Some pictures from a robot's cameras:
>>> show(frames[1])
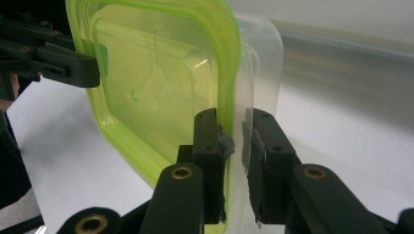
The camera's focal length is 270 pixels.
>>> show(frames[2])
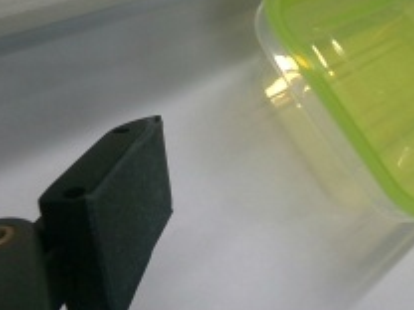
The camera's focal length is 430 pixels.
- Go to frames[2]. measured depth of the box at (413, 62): 22.7 cm.
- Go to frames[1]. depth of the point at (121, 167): 24.9 cm.
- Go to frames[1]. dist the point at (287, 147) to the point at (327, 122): 11.1 cm.
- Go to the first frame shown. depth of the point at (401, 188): 13.6 cm.
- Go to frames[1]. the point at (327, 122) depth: 17.2 cm.
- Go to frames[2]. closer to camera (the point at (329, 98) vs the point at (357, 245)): The point at (329, 98).
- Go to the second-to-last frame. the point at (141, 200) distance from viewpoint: 22.0 cm.
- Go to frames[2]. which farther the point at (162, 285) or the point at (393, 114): The point at (393, 114).
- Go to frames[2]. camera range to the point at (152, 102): 18.2 cm.
